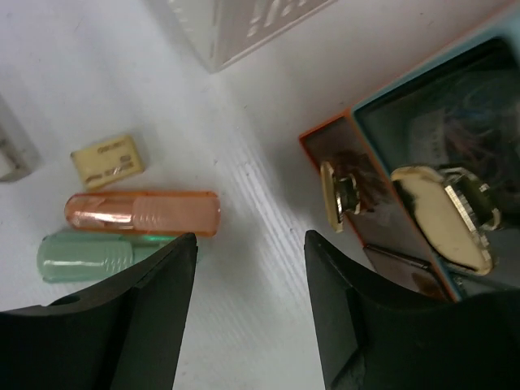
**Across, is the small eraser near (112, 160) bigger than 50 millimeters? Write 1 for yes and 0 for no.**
0

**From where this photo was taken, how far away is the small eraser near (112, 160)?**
Looks like 175 millimeters.

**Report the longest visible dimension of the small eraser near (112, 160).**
About 33 millimeters, I think.

